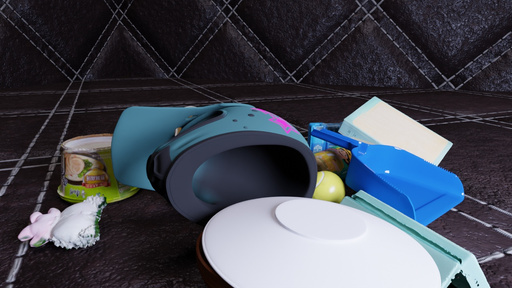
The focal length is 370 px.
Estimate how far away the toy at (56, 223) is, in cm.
51.0
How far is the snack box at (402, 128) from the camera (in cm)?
76.3
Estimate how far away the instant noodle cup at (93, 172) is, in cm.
66.7
